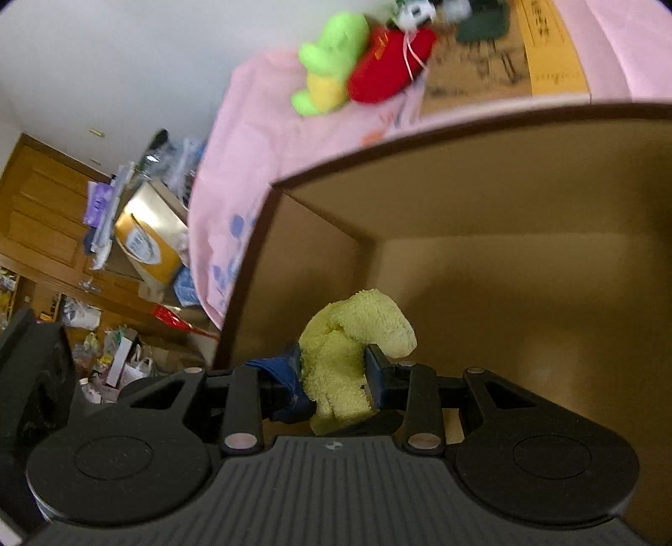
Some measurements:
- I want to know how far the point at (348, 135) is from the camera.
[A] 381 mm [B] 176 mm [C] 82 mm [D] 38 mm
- [A] 381 mm
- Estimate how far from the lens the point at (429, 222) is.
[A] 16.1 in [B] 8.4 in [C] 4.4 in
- [B] 8.4 in
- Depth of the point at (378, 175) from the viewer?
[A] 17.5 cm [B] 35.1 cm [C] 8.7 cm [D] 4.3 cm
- [A] 17.5 cm
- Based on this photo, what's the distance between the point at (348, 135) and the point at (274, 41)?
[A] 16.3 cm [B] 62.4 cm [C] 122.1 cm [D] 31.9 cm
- [D] 31.9 cm
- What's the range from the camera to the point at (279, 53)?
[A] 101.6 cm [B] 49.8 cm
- [B] 49.8 cm
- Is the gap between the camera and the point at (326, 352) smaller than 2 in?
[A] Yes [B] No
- [B] No
